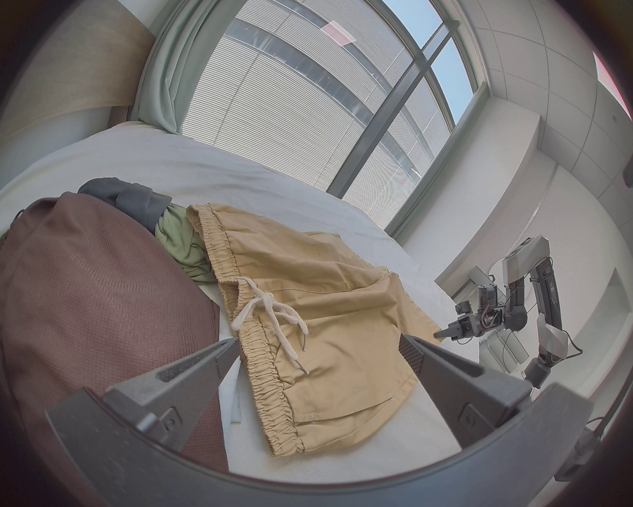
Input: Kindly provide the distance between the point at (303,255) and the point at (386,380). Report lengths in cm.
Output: approx 26.2 cm
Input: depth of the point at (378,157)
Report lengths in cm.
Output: Maybe 143.5 cm.
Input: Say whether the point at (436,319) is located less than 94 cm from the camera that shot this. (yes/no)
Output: Yes
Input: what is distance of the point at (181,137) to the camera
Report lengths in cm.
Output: About 60.1 cm.
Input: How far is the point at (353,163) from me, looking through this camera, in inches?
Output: About 54.0 in from the camera.
